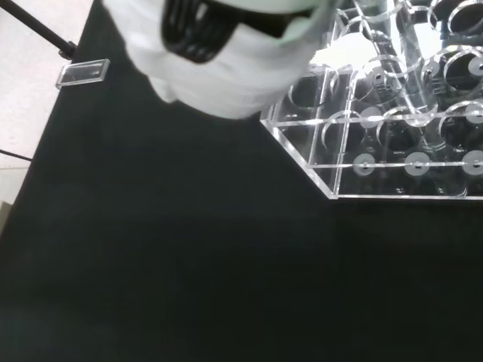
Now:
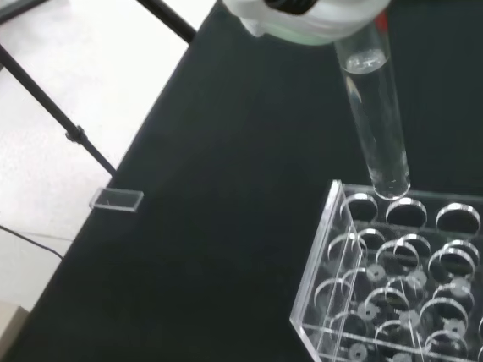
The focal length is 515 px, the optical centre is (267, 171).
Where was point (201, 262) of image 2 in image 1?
[180, 113]
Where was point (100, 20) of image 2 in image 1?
out of view
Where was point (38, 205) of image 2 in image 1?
hidden
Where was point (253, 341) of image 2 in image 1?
[247, 179]
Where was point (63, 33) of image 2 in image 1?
out of view
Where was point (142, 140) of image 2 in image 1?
[99, 4]
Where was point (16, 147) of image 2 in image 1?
[28, 88]
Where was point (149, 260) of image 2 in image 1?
[125, 125]
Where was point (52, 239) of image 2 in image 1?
hidden
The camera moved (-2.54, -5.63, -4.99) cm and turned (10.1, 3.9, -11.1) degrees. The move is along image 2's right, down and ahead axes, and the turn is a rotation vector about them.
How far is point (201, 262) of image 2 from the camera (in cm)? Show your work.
Match in image 1: (180, 113)
Lens distortion: small
Without the rotation = (180, 113) rotated by (-10.1, -3.9, 11.1) degrees = (149, 184)
Shift in y = 184 − 262 = -78 px
Pixels from centre = 184 − 171 = 13 px
Depth = (focal length × move down − pixels from centre × move ahead) ÷ shift = (515 × (-5.63) − 13 × (-4.99)) ÷ (-78) = (-2899.45 − (-64.87)) ÷ (-78) = -2834.58 ÷ (-78) = 36.3 cm
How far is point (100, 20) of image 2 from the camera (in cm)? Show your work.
Match in image 1: out of view, so can't triangulate
Depth ≈ 225.0 cm
